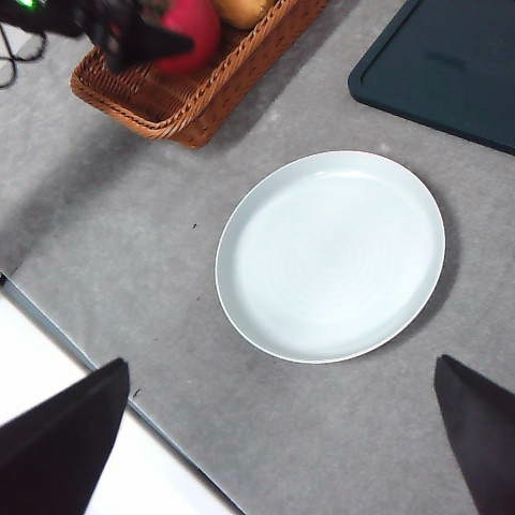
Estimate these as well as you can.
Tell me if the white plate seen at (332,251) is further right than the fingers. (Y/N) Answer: Y
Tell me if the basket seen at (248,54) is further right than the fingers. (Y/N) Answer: N
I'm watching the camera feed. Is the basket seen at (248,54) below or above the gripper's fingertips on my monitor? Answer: above
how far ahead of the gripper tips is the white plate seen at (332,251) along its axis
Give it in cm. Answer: 26.3 cm
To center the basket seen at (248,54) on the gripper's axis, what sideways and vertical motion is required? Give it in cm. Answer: left: 3.2 cm, up: 8.4 cm
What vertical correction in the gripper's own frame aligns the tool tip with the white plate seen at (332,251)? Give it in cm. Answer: down: 6.7 cm
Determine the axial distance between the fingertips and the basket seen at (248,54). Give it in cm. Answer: 38.8 cm
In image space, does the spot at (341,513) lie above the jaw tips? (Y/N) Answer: N
